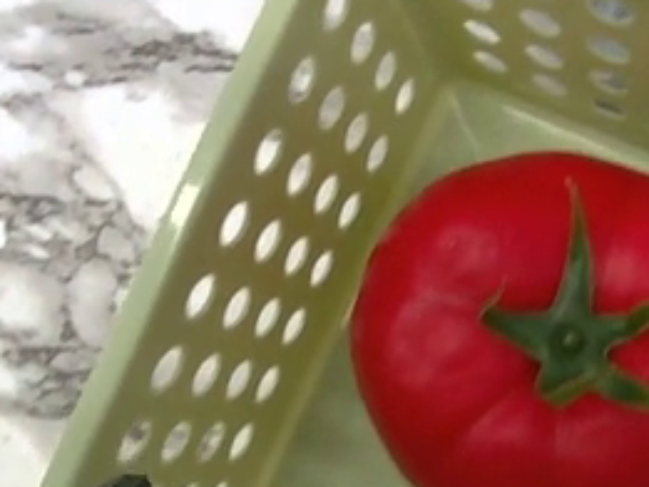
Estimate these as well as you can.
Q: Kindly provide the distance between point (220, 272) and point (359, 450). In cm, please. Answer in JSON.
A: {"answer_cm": 7.4}
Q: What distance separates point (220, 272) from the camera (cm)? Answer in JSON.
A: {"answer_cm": 18.9}
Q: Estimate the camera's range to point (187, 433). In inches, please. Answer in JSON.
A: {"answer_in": 8.0}
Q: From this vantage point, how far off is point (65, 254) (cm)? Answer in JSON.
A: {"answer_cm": 27.8}
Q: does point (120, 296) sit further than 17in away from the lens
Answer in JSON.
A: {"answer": false}
